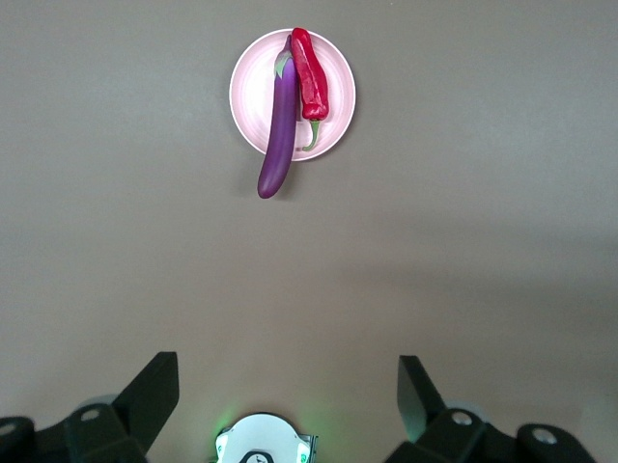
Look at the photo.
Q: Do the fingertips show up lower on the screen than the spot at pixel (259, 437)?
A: no
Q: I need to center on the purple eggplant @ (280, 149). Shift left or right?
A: left
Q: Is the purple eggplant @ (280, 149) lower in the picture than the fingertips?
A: no
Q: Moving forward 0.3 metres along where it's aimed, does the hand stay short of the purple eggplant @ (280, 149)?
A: yes
